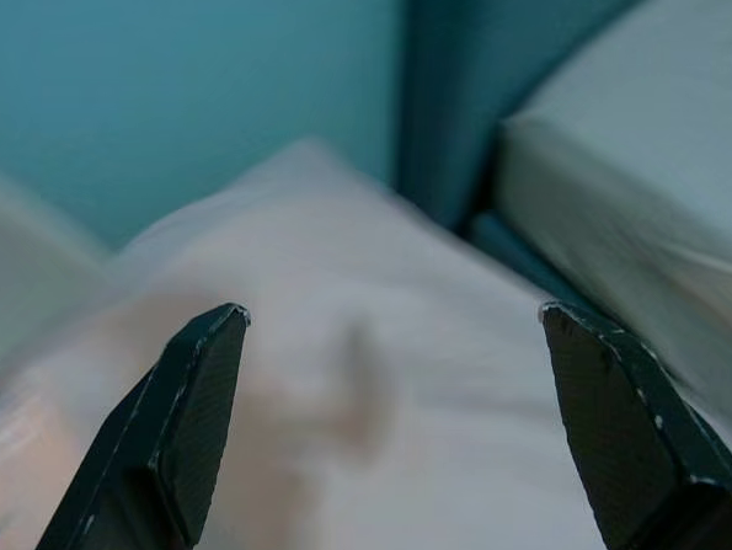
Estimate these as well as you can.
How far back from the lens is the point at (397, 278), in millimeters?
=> 266
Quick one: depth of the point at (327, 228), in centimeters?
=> 29.1
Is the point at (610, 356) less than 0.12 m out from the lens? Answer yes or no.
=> Yes.
